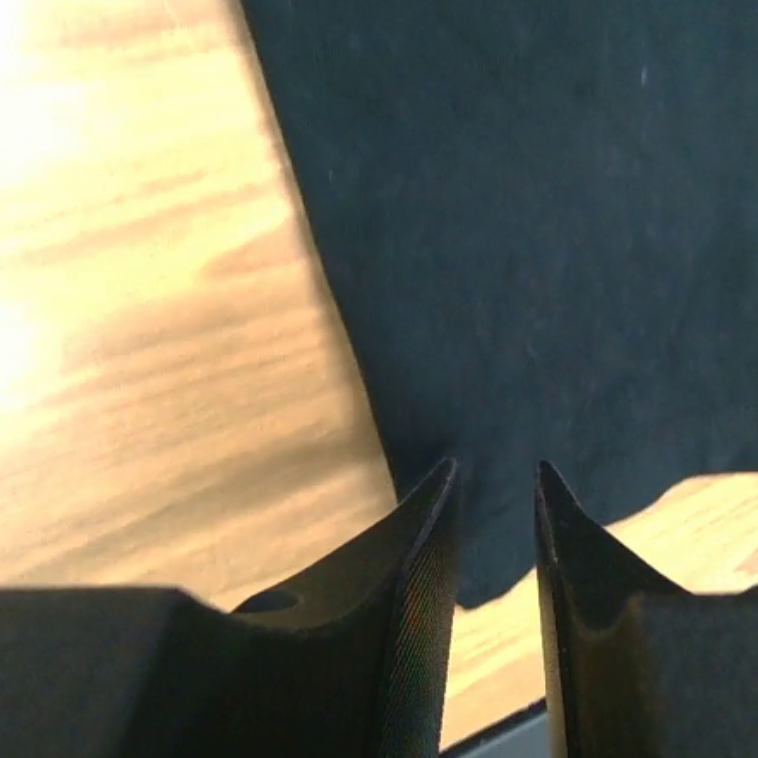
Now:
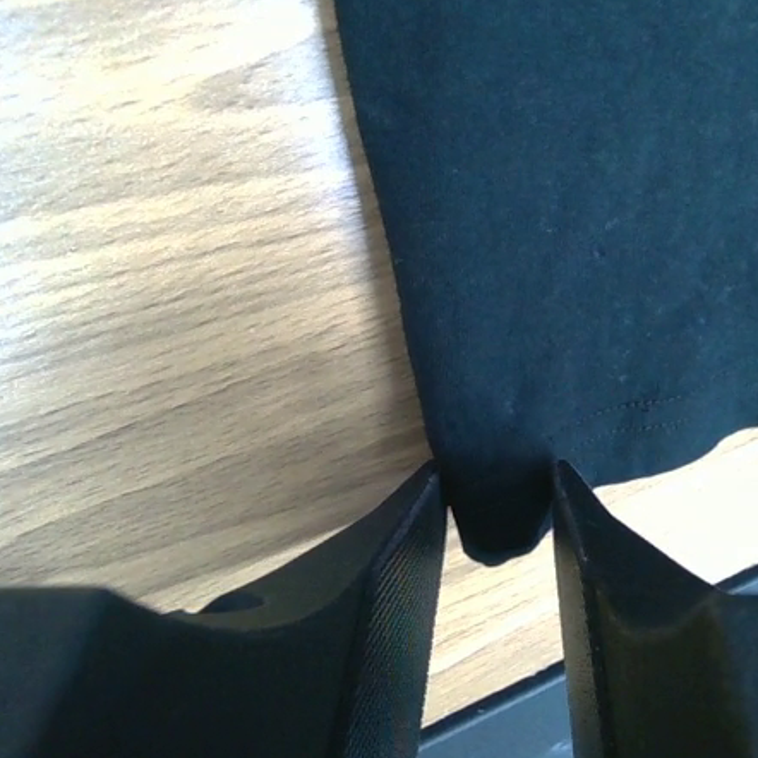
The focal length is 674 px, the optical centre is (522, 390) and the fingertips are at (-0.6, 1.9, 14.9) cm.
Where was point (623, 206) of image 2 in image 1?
[547, 310]
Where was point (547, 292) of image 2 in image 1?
[490, 382]
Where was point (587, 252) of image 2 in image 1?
[521, 348]
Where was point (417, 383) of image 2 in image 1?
[388, 461]
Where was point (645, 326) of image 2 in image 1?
[582, 402]
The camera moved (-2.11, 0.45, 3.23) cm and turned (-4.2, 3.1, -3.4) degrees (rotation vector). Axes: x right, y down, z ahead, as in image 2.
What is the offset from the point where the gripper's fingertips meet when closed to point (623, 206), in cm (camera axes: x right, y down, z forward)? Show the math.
Match in image 1: (547, 310)
Lens distortion: small
With the camera's turn undone = (547, 310) rotated by (4.2, -3.1, 3.4) degrees = (517, 260)
Parallax in x = 517 - 623 = -106 px
Pixels from centre = 517 - 522 = -5 px
Depth = (focal length * move right - pixels from centre * move ahead) / parallax = (674 * (-2.11) - (-5) * 3.23) / (-106) = (-1422.14 - (-16.15)) / (-106) = -1405.99 / (-106) = 13.3 cm
Right of the camera = (x - centre x) * depth / focal length = (623 - 522) * 13.3 / 674 = 2.0 cm
Down from the camera = (y - centre y) * depth / focal length = (206 - 390) * 13.3 / 674 = -3.6 cm
Offset = (right, down, depth) - fingertips = (2.0, -3.6, 13.3) - (-0.6, 1.9, 14.9) = (2.6, -5.5, -1.6) cm
Would the fingertips close on that exact spot? no
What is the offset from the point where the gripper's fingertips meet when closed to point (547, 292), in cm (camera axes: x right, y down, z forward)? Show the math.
Match in image 1: (490, 382)
Lens distortion: small
With the camera's turn undone = (490, 382) rotated by (4.2, -3.1, 3.4) degrees = (455, 329)
Parallax in x = 455 - 547 = -92 px
Pixels from centre = 455 - 522 = -67 px
Depth = (focal length * move right - pixels from centre * move ahead) / parallax = (674 * (-2.11) - (-67) * 3.23) / (-92) = (-1422.14 - (-216.41)) / (-92) = -1205.73 / (-92) = 13.1 cm
Right of the camera = (x - centre x) * depth / focal length = (547 - 522) * 13.1 / 674 = 0.5 cm
Down from the camera = (y - centre y) * depth / focal length = (292 - 390) * 13.1 / 674 = -1.9 cm
Offset = (right, down, depth) - fingertips = (0.5, -1.9, 13.1) - (-0.6, 1.9, 14.9) = (1.1, -3.8, -1.8) cm
Would the fingertips close on that exact spot? no
